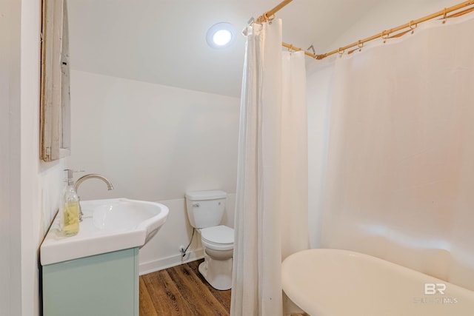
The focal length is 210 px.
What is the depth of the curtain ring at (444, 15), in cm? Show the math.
Endpoints: (446, 8), (443, 23)
True size ≈ 8.0 cm
Apparent size = √((446 - 443)² + (23 - 8)²) = 15 px
Distance from the camera = focal length · true size / apparent size = 210 · 8.0 / 15 = 112.0 cm
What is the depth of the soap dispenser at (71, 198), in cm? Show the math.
Endpoints: (71, 169), (69, 236)
True size ≈ 27.0 cm
Apparent size = √((71 - 69)² + (236 - 169)²) = 67 px
Distance from the camera = focal length · true size / apparent size = 210 · 27.0 / 67 = 84.6 cm
